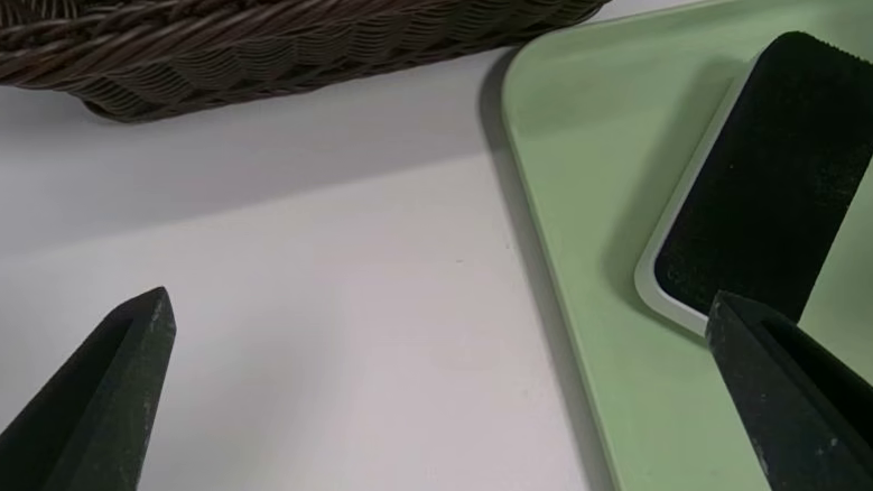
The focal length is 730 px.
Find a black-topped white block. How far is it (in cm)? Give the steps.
Pixel: (772, 179)
Edges: (698, 334), (829, 45)
Size in the image = sqrt((829 - 698)^2 + (334 - 45)^2) = 317 px
Real size: about 13.1 cm
Depth = focal length * real size / size in the image = 730 * 13.1 / 317 = 30.2 cm
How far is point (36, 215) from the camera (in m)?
0.310
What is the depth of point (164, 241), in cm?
30.6
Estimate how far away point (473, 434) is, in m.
0.286
